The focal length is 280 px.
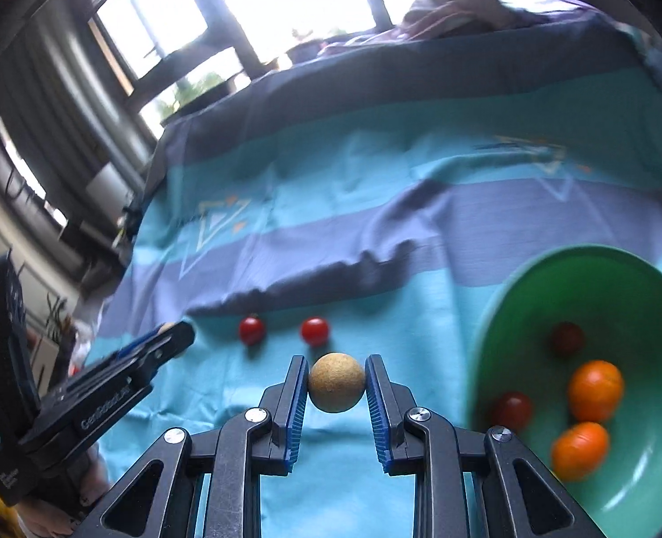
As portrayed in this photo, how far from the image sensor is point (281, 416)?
0.250 ft

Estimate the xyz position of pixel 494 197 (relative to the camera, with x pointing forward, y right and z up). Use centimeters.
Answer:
(29.0, 20.1, 9.3)

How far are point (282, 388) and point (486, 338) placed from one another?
0.107 m

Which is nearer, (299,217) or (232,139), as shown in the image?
(299,217)

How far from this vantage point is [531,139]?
349 mm

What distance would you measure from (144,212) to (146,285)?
0.967 feet

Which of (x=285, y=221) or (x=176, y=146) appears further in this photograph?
(x=176, y=146)

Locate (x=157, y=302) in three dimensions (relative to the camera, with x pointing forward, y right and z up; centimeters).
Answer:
(38.4, -28.4, -4.9)

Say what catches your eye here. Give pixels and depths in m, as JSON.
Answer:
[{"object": "green bowl", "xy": [516, 298], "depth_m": 0.146}]

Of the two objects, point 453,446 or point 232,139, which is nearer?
point 453,446

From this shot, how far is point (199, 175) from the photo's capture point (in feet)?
1.785

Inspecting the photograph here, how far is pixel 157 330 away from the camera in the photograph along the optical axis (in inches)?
6.99

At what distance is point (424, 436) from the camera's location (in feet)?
0.218

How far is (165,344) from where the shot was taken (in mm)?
140

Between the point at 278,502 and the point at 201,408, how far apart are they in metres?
0.135

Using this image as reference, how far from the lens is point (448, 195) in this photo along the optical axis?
31.6 cm

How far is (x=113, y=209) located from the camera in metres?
0.919

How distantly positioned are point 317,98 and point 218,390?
1.691ft
